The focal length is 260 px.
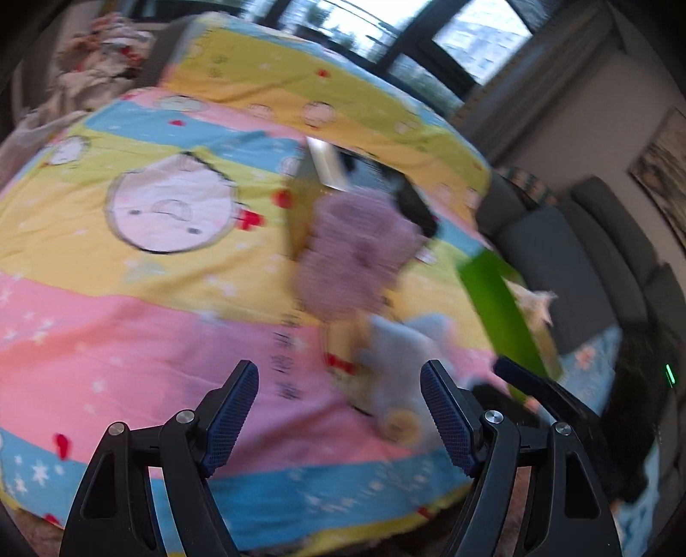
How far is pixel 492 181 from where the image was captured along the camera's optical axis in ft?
2.53

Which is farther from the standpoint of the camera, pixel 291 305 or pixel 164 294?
pixel 291 305

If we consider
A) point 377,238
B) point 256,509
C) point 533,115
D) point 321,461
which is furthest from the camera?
point 533,115

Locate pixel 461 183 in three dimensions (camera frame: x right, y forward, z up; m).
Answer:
(0.378, 0.716, 0.348)

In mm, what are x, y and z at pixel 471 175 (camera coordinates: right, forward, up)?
(420, 714, 379)

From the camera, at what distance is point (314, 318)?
23.6cm

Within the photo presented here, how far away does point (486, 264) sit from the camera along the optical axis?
402mm

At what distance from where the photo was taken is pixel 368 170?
26.9cm

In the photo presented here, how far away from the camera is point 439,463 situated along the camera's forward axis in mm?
203

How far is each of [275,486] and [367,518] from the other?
77 millimetres

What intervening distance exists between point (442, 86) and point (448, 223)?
1065 mm

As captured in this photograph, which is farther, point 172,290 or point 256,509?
point 172,290

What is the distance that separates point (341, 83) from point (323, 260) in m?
0.53

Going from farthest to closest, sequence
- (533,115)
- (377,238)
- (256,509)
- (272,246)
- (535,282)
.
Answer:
1. (533,115)
2. (535,282)
3. (272,246)
4. (377,238)
5. (256,509)

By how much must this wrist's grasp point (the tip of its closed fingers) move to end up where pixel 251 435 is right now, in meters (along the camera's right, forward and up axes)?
(-0.057, 0.015, -0.056)

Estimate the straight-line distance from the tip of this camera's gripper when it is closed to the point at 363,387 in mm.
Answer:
97

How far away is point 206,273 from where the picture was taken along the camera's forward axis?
0.674ft

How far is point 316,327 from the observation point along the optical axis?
23.1cm

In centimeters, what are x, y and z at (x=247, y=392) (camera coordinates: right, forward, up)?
(-3.8, 9.9, -4.0)

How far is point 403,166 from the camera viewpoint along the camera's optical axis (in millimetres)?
627

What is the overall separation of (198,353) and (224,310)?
43 mm

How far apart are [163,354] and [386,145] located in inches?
26.09

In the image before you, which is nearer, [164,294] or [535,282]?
[164,294]

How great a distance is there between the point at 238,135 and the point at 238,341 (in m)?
0.34

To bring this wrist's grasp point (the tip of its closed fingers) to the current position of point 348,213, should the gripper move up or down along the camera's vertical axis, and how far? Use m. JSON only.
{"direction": "up", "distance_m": 0.098}

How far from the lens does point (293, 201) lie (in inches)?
11.06

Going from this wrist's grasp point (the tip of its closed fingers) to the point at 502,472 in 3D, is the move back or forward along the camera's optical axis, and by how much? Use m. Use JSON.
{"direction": "back", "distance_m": 0.084}
